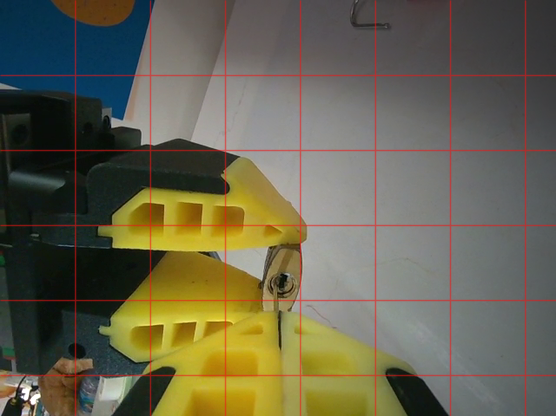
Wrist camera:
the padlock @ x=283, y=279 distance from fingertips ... 2.6 centimetres
